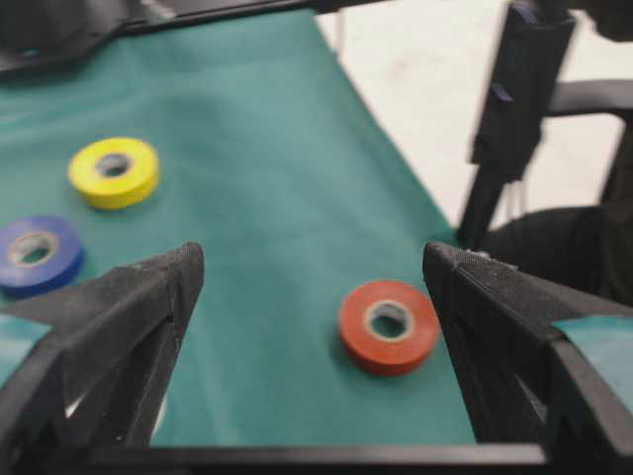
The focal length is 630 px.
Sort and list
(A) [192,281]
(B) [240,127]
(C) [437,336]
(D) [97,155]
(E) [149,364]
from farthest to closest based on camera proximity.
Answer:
(B) [240,127]
(D) [97,155]
(C) [437,336]
(A) [192,281]
(E) [149,364]

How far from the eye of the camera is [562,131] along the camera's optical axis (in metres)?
1.947

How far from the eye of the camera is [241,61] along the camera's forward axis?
0.727 m

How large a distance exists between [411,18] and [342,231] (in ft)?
7.115

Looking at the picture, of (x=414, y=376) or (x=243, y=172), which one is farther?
(x=243, y=172)

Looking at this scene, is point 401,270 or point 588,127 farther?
point 588,127

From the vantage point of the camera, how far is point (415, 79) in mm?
2253

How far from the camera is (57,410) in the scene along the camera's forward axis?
0.094 meters

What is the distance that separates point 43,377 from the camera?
0.298ft

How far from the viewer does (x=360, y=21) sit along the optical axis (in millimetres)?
2485

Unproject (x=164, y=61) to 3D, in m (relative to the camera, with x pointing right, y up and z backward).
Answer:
(-0.165, 0.196, -0.721)

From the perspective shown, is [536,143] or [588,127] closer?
[536,143]

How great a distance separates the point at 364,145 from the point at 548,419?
0.557 metres

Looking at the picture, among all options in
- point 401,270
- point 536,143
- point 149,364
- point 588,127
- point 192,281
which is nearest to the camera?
point 149,364

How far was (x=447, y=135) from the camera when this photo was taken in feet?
6.757

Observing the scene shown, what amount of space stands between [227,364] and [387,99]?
182.1 centimetres

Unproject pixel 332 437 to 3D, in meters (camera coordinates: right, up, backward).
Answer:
(0.017, -0.142, -0.435)

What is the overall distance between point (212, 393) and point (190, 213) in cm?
18.0

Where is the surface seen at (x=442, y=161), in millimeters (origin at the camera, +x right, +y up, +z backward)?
(421, 223, -1973)

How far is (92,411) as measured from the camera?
129 millimetres

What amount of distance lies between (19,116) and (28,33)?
0.111m

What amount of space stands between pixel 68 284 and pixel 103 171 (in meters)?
0.117

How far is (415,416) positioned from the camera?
0.448 meters
